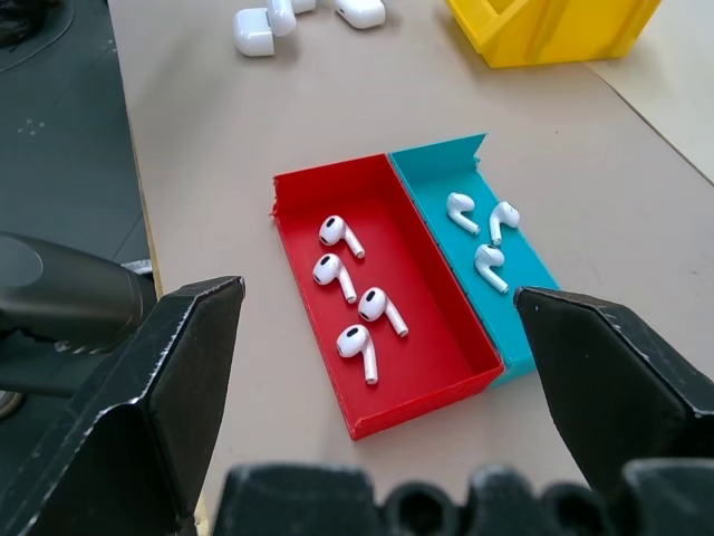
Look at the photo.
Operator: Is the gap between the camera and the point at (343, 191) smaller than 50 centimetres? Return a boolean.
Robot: True
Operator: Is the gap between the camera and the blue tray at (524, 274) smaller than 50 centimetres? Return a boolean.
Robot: True
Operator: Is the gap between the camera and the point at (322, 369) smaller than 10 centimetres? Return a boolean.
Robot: False
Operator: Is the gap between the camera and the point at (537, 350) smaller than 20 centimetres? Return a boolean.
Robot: True
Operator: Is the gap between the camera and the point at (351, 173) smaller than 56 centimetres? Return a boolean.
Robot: True
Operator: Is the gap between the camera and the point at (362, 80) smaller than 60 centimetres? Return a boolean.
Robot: True
